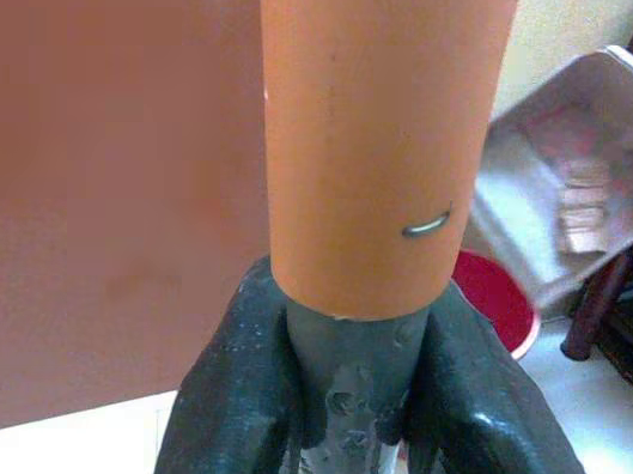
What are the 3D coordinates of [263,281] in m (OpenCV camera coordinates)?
(-0.008, 0.007, 0.075)

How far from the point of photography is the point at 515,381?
0.203 ft

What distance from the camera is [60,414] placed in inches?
36.50

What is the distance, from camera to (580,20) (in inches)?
28.68

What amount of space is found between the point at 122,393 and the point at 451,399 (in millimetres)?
1002

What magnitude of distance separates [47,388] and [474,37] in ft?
3.283

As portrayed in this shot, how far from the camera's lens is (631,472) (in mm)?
797

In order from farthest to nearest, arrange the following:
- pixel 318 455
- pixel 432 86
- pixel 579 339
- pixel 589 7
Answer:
pixel 579 339 > pixel 589 7 > pixel 318 455 > pixel 432 86

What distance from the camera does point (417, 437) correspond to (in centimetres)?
7.1

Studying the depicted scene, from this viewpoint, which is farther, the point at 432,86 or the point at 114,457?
the point at 114,457

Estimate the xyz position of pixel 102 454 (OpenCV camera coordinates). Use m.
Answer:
(-0.389, 0.395, 0.852)

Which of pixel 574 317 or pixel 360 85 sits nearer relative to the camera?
pixel 360 85

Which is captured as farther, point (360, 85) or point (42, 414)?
point (42, 414)

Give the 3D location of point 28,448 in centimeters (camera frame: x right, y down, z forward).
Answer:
(-54.4, 39.8, 87.8)

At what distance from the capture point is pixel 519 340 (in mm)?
692

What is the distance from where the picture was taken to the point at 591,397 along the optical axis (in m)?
0.877

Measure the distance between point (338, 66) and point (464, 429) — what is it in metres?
0.046

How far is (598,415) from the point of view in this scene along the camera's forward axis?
0.855 meters

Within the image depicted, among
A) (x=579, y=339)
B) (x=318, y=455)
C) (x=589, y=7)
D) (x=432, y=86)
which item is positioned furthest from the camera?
(x=579, y=339)

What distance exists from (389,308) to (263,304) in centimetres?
2.0

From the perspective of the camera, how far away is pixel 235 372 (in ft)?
0.202
